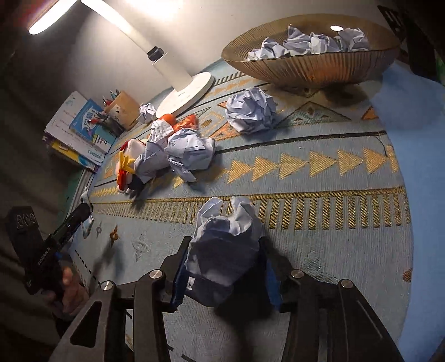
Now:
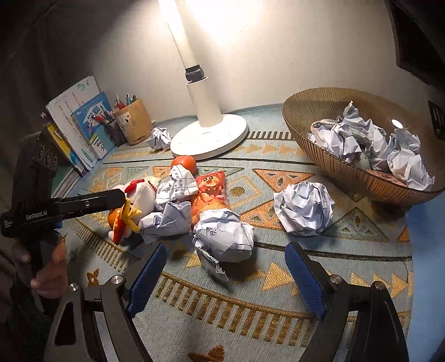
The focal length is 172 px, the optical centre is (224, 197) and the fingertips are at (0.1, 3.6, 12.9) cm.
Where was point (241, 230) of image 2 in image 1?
[196, 138]
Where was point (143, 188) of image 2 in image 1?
[133, 142]
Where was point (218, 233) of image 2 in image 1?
[176, 143]
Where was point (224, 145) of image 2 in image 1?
[193, 96]
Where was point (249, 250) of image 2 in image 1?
[205, 150]
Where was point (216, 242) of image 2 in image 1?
[177, 149]
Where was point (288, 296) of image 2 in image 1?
[249, 182]
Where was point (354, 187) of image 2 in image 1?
[297, 82]
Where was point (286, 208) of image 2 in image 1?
[230, 114]
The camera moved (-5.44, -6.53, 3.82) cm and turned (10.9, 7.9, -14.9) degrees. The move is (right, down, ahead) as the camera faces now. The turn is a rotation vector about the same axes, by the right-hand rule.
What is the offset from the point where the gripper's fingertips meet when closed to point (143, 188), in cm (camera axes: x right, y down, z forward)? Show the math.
Same point in image 1: (133, 142)
Lens distortion: too large to triangulate
Depth ≈ 17.5 cm
Right of the camera ≈ -8.9 cm
Down from the camera ≈ -0.9 cm
Offset = (right, down, depth) - fingertips = (-8.9, -0.9, 17.5) - (0.1, 3.6, 12.9) = (-9.0, -4.5, 4.6) cm
Would the fingertips close on that exact spot? no
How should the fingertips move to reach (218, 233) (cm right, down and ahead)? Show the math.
Same point in image 1: (176, 143)
Lens distortion: small
With the camera's turn undone = (176, 143) rotated by (-10.9, -7.9, 14.9) degrees = (164, 162)
Shift in y = 162 - 233 = -71 px
Pixels from centre = 162 - 197 = -35 px
Depth = (focal length × move down - pixels from centre × move ahead) / shift = (172 × (-6.53) - (-35) × 3.82) / (-71) = (-1123.16 - (-133.7)) / (-71) = -989.46 / (-71) = 13.9 cm
Right of the camera = (x - centre x) × depth / focal length = (218 - 224) × 13.9 / 172 = -0.5 cm
Down from the camera = (y - centre y) × depth / focal length = (233 - 197) × 13.9 / 172 = 2.9 cm
Offset = (right, down, depth) - fingertips = (-0.5, 2.9, 13.9) - (0.1, 3.6, 12.9) = (-0.6, -0.7, 1.0) cm
Would the fingertips close on that exact spot? maybe
